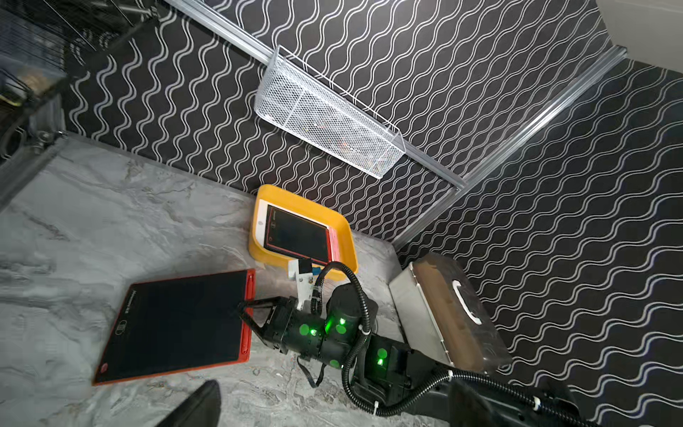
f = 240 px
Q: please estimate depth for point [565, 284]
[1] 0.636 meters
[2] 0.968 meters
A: [1] 0.636 meters
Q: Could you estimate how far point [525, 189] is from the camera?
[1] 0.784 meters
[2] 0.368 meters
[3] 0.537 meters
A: [1] 0.784 meters
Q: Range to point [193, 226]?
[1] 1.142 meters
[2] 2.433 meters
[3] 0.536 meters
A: [3] 0.536 meters
